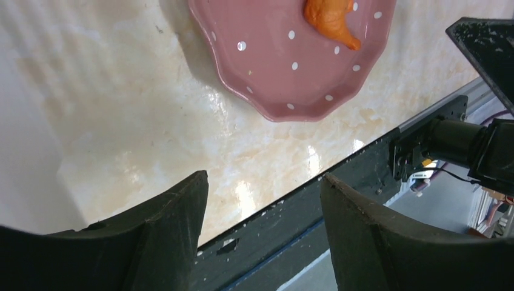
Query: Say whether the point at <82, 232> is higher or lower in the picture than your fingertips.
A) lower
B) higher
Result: A
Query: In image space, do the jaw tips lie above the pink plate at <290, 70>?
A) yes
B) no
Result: B
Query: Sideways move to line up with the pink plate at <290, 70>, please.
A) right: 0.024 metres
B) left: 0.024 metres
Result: A
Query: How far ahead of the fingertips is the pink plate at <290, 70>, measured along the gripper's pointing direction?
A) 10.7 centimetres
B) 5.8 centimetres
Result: A
